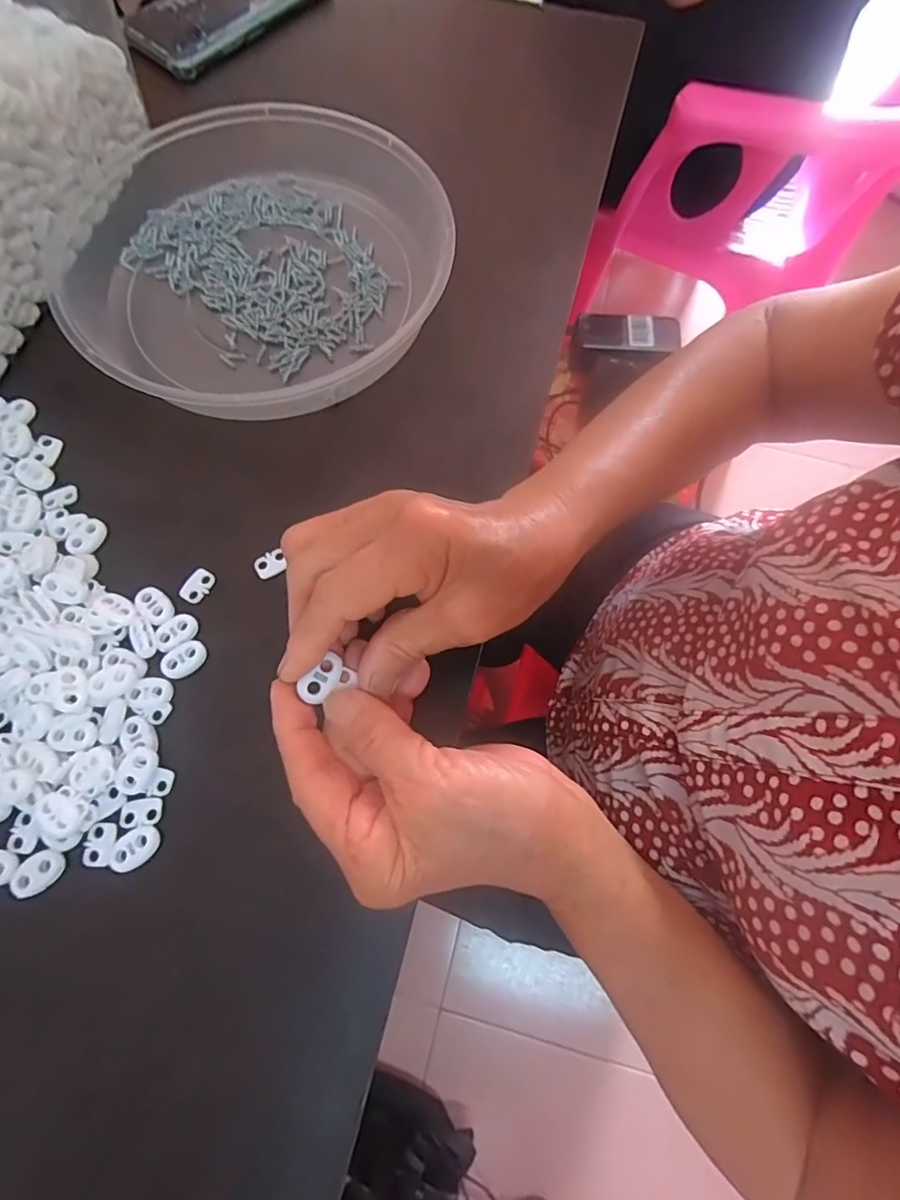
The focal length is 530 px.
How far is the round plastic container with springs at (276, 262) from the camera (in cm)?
33.8
